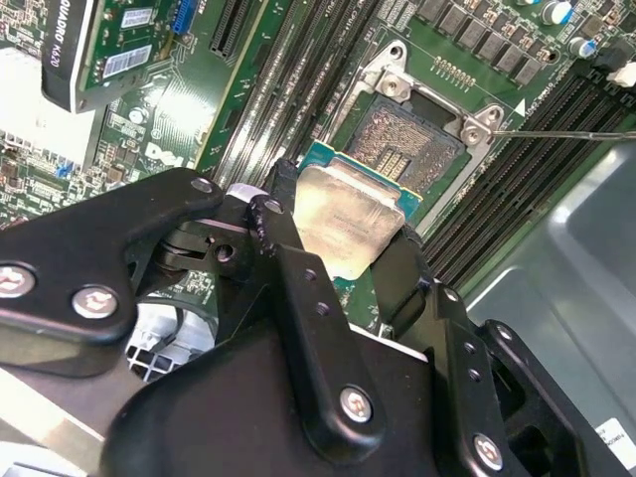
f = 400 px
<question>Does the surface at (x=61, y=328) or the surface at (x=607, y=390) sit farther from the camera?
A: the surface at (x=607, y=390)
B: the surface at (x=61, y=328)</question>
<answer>A</answer>
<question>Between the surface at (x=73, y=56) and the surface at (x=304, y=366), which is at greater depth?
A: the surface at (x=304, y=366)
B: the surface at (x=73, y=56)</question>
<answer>B</answer>
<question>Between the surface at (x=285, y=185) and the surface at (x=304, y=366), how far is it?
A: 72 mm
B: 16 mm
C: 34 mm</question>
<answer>A</answer>
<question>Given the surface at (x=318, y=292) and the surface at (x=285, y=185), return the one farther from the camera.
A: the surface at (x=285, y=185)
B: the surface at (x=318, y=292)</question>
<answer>A</answer>
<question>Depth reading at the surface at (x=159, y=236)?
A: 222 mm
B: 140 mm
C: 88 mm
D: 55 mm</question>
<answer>C</answer>
